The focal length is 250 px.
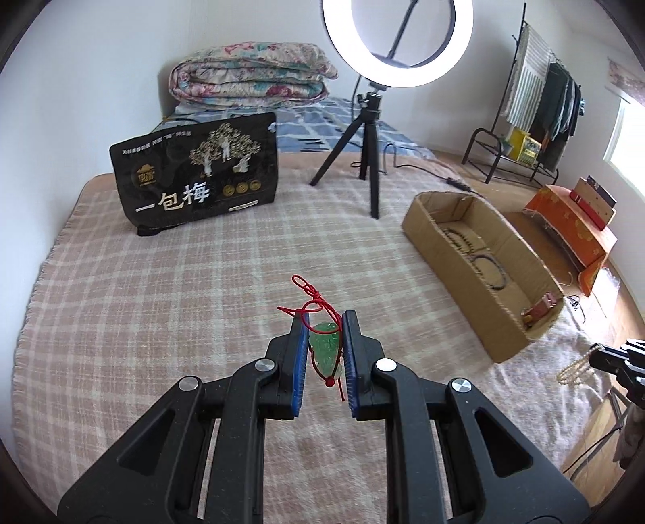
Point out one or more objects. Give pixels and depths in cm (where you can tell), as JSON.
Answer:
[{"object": "orange box", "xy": [573, 230]}, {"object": "black printed bag", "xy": [198, 169], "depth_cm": 28.9}, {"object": "red cord", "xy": [313, 300]}, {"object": "tripod", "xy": [369, 161], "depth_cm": 37.3}, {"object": "green jade pendant", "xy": [325, 349], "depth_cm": 11.2}]

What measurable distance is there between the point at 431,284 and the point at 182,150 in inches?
14.45

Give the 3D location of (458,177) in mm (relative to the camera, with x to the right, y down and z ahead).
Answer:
(391, -223, 622)

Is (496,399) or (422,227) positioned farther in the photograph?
(422,227)

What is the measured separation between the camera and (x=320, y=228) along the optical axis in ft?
1.162

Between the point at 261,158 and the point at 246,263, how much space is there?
0.150m

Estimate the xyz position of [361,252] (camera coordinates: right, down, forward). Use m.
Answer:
(0.051, -0.002, 0.330)

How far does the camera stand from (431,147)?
186.9 centimetres

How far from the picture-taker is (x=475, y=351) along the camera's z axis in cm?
23.6

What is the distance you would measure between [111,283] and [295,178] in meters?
0.357

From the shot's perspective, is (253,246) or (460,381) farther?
(253,246)

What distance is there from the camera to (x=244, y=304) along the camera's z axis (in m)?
0.248

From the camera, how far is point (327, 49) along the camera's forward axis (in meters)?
1.146

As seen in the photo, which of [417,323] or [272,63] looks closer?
[417,323]

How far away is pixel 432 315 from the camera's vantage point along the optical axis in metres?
0.268

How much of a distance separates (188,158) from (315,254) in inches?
8.31

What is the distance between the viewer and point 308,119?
2.759 ft

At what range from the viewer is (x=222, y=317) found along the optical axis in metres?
0.233
